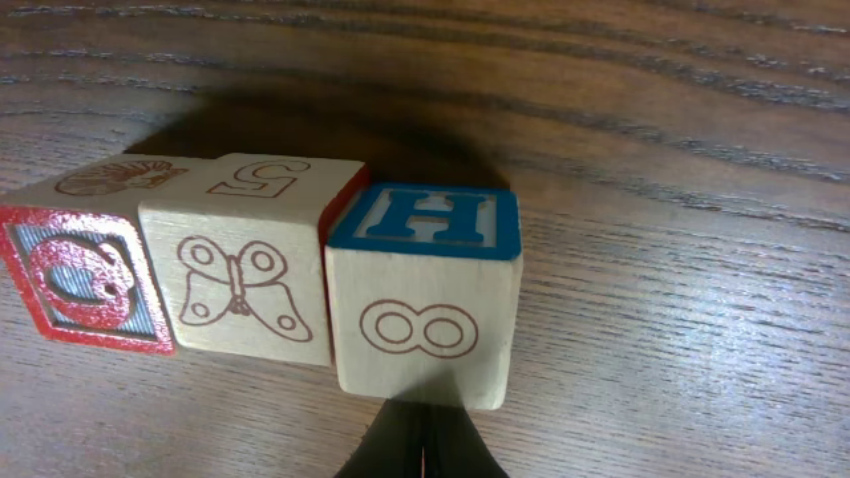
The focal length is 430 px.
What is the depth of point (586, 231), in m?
0.090
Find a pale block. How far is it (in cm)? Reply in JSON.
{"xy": [237, 230], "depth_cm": 6.6}
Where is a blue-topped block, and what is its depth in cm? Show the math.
Location: (420, 219)
Edge pixels: (347, 215), (518, 226)
Apparent size = √((518 − 347)² + (226 − 215)²) = 171 px
True size ≈ 2.9 cm
Distance from the camera = focal length × true size / apparent size = 430 × 2.9 / 171 = 7.3 cm
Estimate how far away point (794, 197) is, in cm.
8.0
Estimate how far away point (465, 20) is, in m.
0.076
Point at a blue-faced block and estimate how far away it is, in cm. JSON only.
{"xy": [423, 251], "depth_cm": 6.4}
